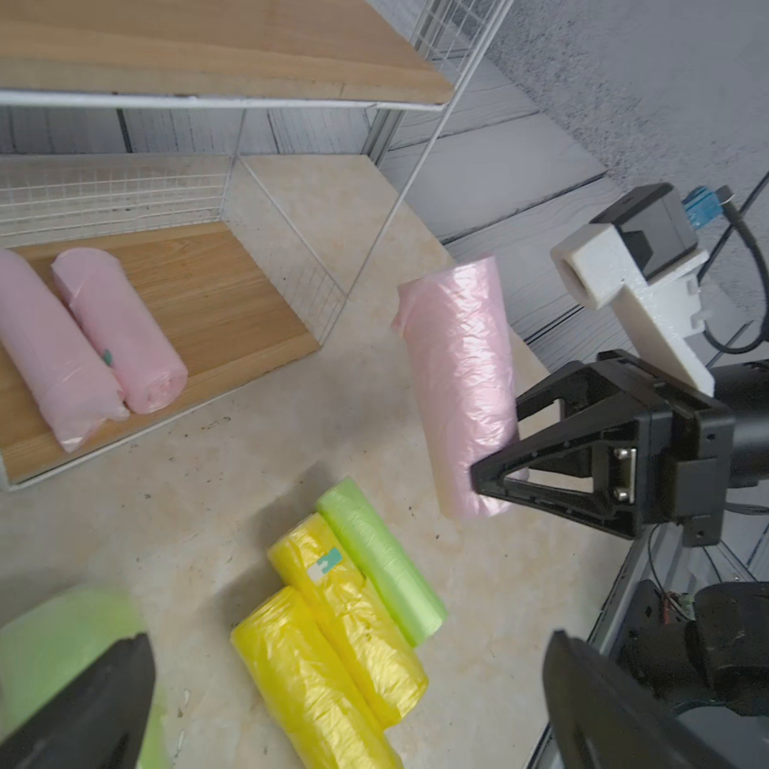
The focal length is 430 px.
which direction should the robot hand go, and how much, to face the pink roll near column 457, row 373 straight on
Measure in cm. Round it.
right by 6 centimetres, up by 1 centimetre
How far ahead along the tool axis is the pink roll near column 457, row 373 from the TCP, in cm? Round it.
14 centimetres
